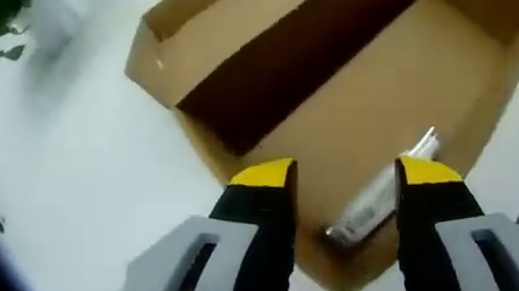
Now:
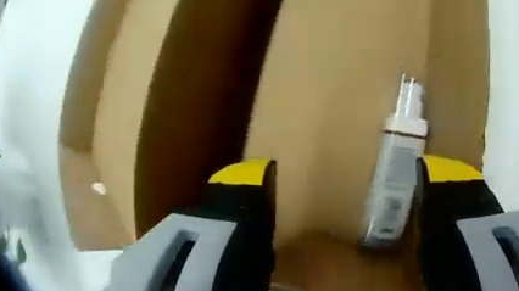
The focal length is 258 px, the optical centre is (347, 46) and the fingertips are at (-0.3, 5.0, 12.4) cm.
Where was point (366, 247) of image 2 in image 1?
[329, 237]
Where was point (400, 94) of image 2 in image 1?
[421, 140]
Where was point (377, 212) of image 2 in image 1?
[352, 213]
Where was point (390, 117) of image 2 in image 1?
[406, 152]
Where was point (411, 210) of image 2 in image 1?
[384, 220]
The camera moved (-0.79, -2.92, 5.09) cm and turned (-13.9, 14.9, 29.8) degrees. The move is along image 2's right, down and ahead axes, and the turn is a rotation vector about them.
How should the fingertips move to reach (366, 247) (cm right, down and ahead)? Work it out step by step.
Same point in image 1: (329, 237)
Lens distortion: too large to triangulate
Depth by eye ≈ 14.2 cm
Right of the camera ≈ 1.3 cm
Down from the camera ≈ 14.4 cm
Offset = (right, down, depth) - fingertips = (1.3, 14.4, 14.2) - (-0.3, 5.0, 12.4) = (1.6, 9.4, 1.8) cm
Between the fingers? no
